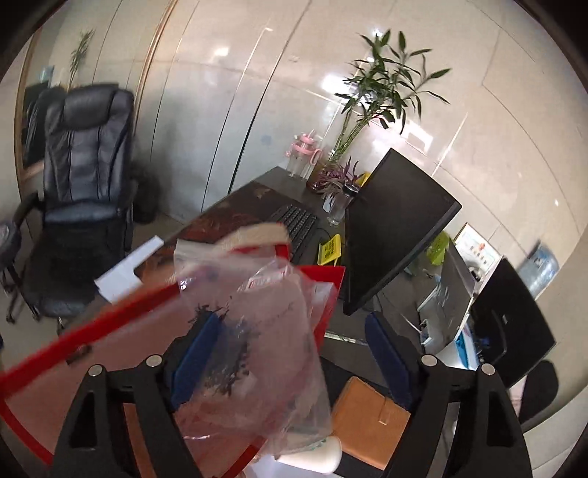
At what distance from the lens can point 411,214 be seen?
37.2 cm

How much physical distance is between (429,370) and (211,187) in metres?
1.55

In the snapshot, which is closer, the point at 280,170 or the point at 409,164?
the point at 409,164

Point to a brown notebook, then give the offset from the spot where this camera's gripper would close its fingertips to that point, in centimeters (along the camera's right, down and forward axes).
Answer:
(371, 416), offset (15.6, 27.1, 20.1)

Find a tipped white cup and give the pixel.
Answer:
(312, 456)

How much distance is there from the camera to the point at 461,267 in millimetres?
444

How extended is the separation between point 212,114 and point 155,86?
0.60m

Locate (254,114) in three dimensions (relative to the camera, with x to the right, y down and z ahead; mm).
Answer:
(-196, -783, 1075)

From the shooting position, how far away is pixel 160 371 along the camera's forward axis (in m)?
0.06

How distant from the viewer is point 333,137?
40.91 inches

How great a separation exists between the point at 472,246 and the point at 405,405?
150.4cm

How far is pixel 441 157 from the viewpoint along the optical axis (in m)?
0.91

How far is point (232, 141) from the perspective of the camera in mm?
1201

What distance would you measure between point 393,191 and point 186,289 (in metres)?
0.52

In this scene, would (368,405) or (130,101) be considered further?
(130,101)

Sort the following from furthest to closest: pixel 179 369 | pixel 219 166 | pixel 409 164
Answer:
pixel 219 166
pixel 409 164
pixel 179 369

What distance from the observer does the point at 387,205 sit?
492mm

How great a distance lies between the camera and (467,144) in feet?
2.65

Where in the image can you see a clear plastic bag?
(257, 331)

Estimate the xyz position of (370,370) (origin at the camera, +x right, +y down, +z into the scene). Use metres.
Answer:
(0.188, 0.267, 0.451)
